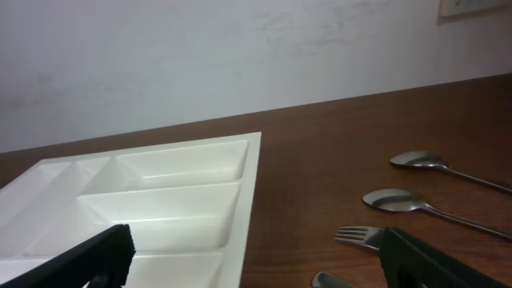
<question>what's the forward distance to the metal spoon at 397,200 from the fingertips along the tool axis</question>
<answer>0.181 m or so.</answer>
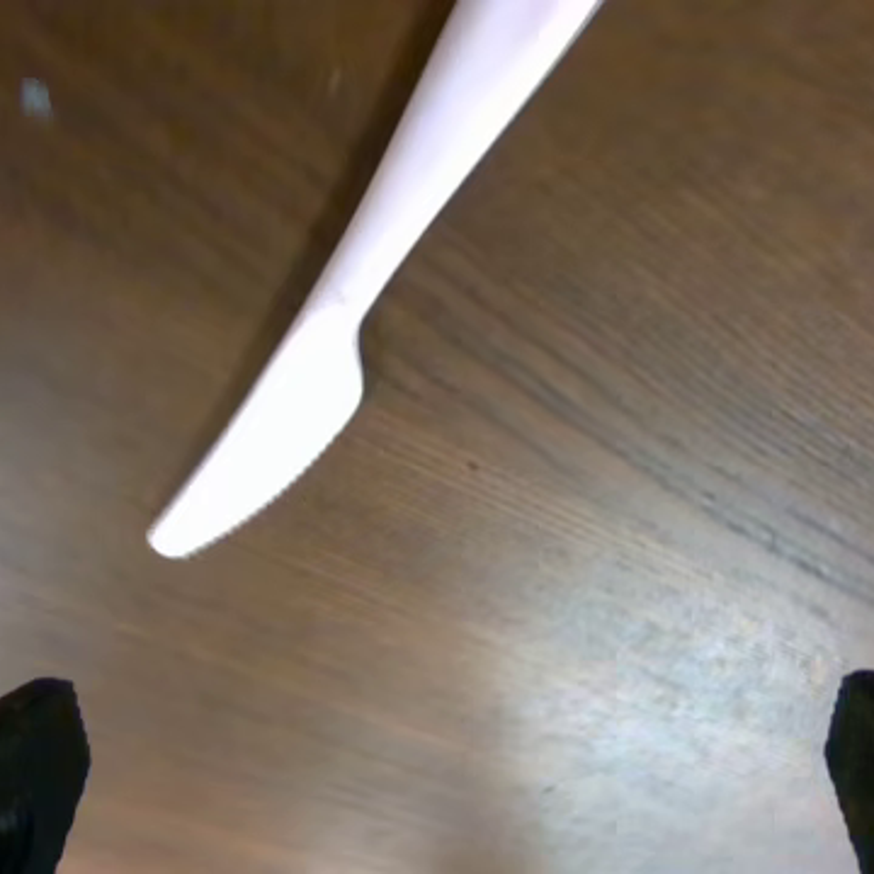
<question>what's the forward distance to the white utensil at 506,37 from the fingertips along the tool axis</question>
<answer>0.093 m or so.</answer>
